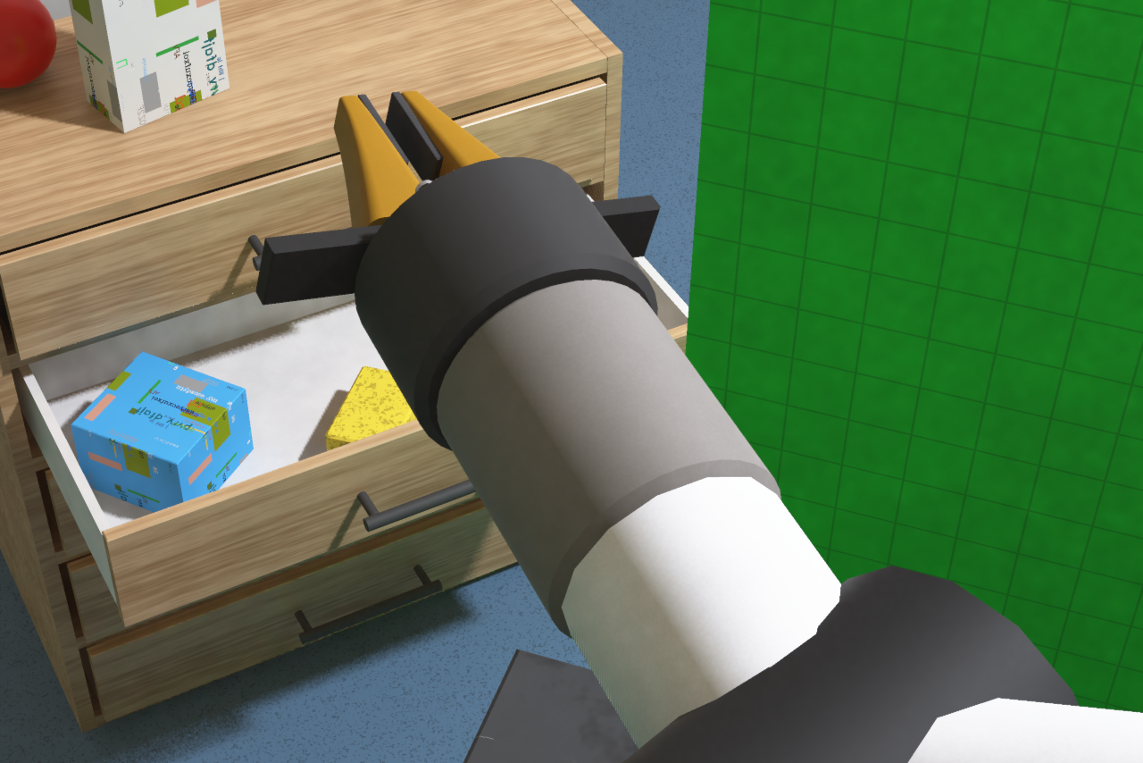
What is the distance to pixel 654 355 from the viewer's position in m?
0.44

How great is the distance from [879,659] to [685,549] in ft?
0.16

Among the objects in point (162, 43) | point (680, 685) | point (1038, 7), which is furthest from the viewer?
point (162, 43)

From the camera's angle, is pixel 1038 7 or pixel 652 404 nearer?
pixel 652 404

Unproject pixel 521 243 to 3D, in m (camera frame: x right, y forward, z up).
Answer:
(-0.012, 0.455, 0.032)

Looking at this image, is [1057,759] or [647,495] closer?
[1057,759]

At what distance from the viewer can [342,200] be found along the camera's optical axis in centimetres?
157.5

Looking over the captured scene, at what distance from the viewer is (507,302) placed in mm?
452

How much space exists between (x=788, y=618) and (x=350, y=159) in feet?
0.62

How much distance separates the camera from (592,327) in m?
0.44

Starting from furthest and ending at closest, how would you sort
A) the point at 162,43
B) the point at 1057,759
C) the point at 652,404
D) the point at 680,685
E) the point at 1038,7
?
the point at 162,43, the point at 1038,7, the point at 652,404, the point at 680,685, the point at 1057,759

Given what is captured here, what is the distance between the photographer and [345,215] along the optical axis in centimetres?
158.6

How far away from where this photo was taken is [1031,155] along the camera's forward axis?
0.90 metres

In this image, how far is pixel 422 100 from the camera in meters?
0.54

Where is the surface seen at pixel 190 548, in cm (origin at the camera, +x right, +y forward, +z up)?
(-27.9, 145.0, -12.2)

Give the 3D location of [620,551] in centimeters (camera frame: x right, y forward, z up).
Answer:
(1.0, 40.9, -3.5)

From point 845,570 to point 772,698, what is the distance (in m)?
0.76

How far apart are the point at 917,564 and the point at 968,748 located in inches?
29.48

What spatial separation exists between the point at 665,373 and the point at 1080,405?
0.60m

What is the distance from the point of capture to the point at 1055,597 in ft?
3.54

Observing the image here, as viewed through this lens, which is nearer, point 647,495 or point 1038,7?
point 647,495

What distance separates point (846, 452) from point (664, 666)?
26.75 inches

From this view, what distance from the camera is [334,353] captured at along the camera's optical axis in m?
1.69
